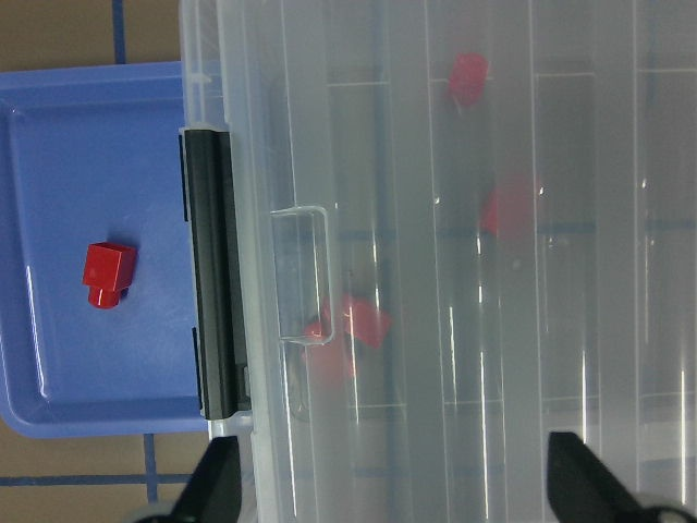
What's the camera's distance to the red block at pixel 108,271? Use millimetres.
455 millimetres

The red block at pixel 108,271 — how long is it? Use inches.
2.4 inches

